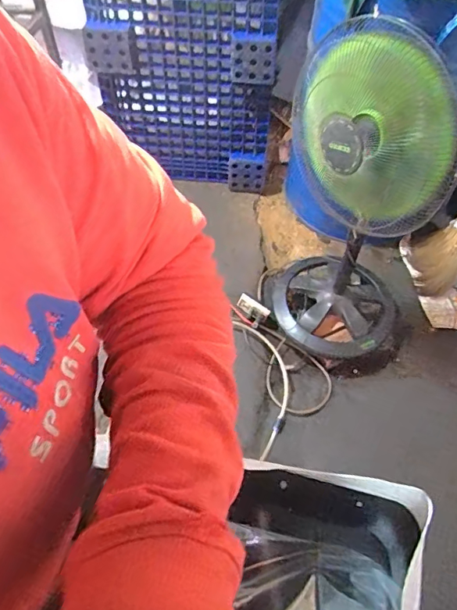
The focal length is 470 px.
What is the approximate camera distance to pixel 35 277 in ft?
0.69

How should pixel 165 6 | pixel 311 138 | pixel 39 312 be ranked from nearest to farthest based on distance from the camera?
pixel 39 312 < pixel 311 138 < pixel 165 6

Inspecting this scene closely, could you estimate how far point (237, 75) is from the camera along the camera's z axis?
1.60 meters

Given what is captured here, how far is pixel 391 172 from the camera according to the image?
98.1 cm

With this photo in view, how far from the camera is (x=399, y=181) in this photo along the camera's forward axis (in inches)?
38.83

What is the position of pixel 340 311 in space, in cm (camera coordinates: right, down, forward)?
(36.3, 1.9, 149.5)

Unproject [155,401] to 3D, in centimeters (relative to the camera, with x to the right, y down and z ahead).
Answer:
(-3.5, 4.6, 23.3)

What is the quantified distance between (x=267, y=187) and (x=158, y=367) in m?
1.83

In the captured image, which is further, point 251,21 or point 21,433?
point 251,21

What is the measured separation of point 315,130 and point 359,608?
942mm

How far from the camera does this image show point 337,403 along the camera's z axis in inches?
54.53

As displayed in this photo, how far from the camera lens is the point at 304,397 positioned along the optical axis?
56.72 inches

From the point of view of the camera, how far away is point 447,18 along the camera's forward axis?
3.652ft

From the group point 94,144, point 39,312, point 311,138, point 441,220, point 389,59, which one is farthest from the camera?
point 441,220

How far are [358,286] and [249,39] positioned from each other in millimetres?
890

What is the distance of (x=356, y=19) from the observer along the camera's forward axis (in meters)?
0.93

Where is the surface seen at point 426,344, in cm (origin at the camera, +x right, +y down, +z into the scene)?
(67.3, 13.4, 156.4)

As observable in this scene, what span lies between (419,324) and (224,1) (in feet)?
4.08

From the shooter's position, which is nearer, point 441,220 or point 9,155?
point 9,155

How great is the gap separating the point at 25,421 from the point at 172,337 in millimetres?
85

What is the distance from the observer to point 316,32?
1.41 m

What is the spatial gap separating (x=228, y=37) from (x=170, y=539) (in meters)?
1.68
